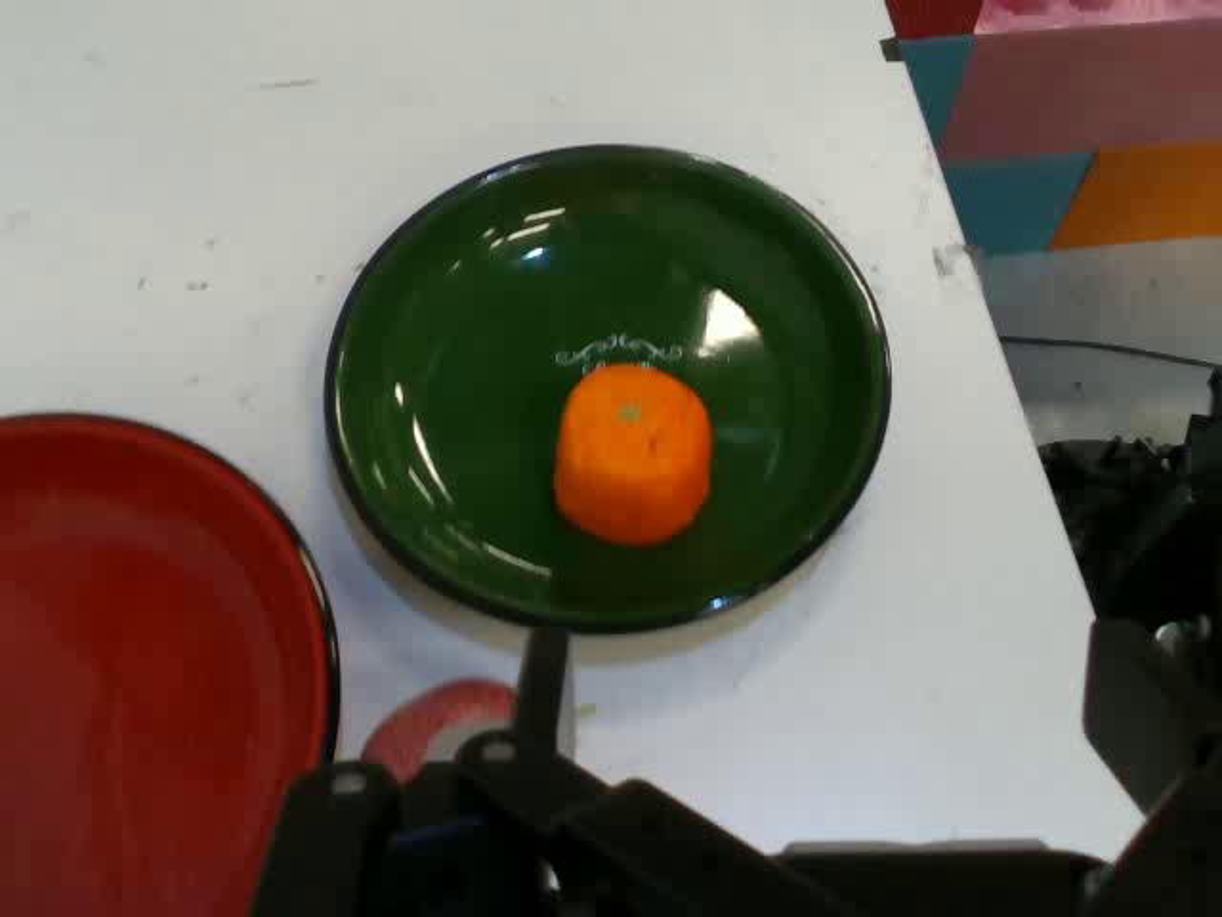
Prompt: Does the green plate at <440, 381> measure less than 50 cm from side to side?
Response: Yes.

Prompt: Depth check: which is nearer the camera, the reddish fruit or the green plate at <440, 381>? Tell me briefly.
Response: Closer: the reddish fruit

